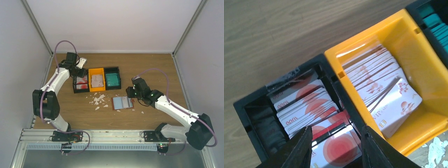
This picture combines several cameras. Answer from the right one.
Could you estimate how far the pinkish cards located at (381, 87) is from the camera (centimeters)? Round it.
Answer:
Approx. 22 centimeters
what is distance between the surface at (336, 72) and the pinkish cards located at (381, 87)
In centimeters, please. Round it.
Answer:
Approx. 9 centimeters
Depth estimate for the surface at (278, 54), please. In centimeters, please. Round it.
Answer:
Approx. 25 centimeters
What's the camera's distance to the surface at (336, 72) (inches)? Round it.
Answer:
Approx. 6 inches
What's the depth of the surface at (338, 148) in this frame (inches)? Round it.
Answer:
Approx. 8 inches
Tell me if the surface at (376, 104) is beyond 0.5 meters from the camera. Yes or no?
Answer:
No
